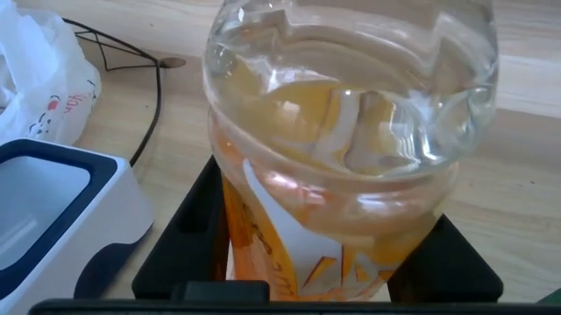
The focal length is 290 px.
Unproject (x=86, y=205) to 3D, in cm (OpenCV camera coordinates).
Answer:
(-11.0, 2.8, 16.3)

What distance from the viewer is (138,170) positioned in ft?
0.92

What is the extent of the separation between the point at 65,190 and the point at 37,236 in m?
0.03

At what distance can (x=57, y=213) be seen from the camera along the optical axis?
16.2cm

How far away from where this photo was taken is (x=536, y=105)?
0.37 metres

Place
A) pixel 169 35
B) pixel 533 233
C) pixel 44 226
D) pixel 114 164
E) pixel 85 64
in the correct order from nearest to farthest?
pixel 44 226 → pixel 114 164 → pixel 533 233 → pixel 85 64 → pixel 169 35

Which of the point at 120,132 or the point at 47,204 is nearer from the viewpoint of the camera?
the point at 47,204

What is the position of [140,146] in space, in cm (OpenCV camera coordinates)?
(-14.6, -1.1, 30.1)

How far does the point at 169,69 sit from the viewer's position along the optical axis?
45.4 centimetres

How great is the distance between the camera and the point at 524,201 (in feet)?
0.88

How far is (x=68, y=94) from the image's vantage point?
30.1 cm

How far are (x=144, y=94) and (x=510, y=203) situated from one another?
43.7 centimetres

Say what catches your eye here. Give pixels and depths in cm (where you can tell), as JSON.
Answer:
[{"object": "scanner", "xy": [53, 218], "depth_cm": 16.0}, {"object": "bottle", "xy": [351, 175]}]

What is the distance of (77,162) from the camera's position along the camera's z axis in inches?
7.30

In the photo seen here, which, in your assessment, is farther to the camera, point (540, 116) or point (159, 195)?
point (540, 116)

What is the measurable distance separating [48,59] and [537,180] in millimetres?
513

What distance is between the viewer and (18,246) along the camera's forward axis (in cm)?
14.8

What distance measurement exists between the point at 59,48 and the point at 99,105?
7.7cm
